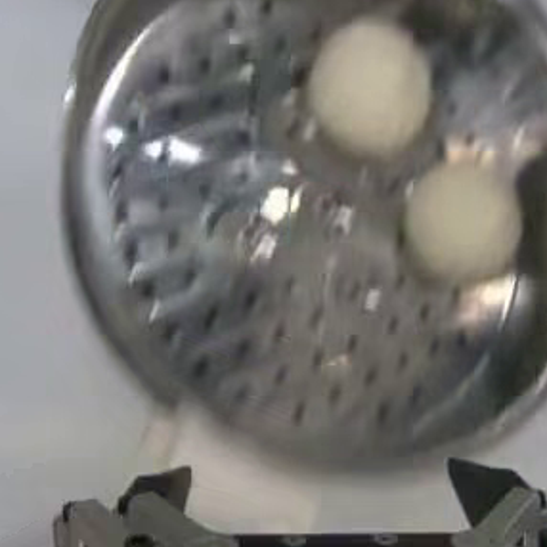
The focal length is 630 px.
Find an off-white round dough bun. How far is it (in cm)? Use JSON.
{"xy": [370, 83], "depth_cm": 34.5}
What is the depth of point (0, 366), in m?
0.448
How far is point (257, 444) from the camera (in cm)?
29.4
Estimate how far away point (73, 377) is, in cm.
46.2
